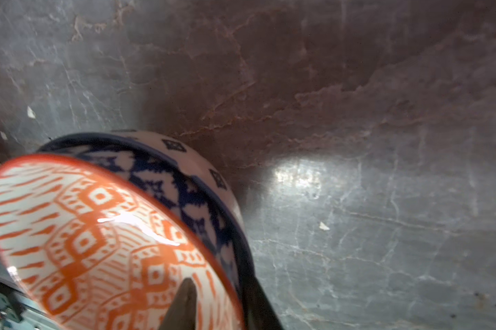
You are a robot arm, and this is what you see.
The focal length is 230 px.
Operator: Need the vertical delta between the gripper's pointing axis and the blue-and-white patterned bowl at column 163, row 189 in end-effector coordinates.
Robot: 48 millimeters up.
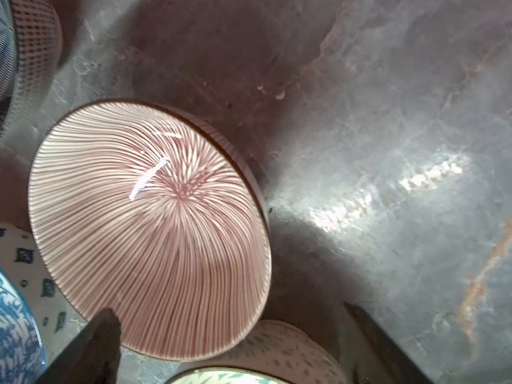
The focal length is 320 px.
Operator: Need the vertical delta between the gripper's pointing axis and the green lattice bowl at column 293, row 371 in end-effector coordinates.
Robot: 55 millimeters down.
